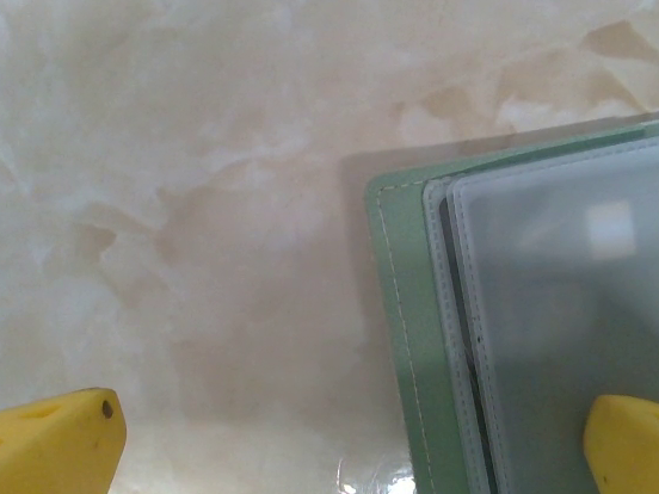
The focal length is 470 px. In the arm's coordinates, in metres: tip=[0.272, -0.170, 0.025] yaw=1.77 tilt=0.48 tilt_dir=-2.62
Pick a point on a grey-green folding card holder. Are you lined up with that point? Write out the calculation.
Grey-green folding card holder: pixel (472, 464)
Spot straight below the gripper: (366, 391)
Gap right in the picture ≈ 0.024 m
Gap up in the picture ≈ -0.012 m
Picture right, in the arm's axes = (cos(yaw), sin(yaw)) = (cos(1.77), sin(1.77)) = (-0.198, 0.980)
Picture up, in the arm's axes = (-sin(yaw), cos(yaw)) = (-0.980, -0.198)
Move = gap right * picture right + gap up * picture up = 0.024 * (-0.198, 0.980) + (-0.012) * (-0.980, -0.198) = (0.007, 0.026) m
New position = tip + move = (0.272, -0.170) + (0.007, 0.026) = (0.279, -0.144) m
Distance to move = sqrt(0.007^2 + 0.026^2) = 0.027 m
Lined up (within 0.02 m)? 0.027 >= 0.02, so no
